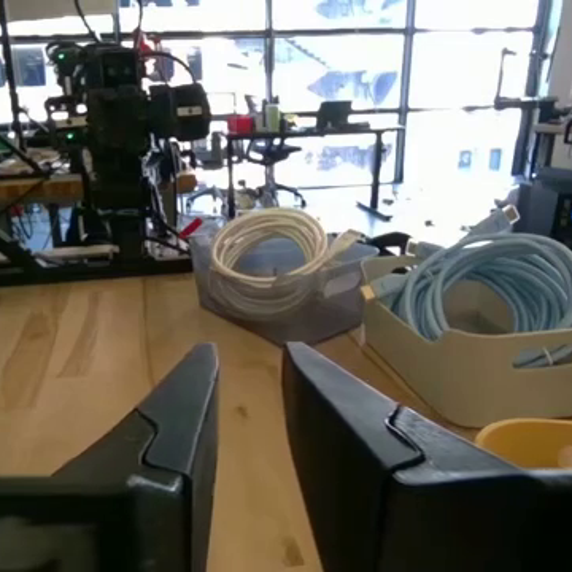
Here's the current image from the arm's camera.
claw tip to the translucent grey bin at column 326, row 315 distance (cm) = 45.0
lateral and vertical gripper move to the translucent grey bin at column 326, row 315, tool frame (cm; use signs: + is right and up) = 11.0, -16.8
